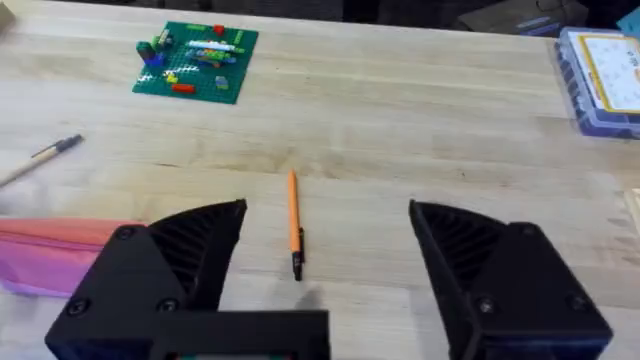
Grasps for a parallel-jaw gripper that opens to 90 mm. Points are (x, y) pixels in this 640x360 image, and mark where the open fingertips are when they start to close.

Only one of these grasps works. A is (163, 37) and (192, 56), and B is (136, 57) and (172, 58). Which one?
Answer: B

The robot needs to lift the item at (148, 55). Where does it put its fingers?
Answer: [[146, 67], [173, 32]]

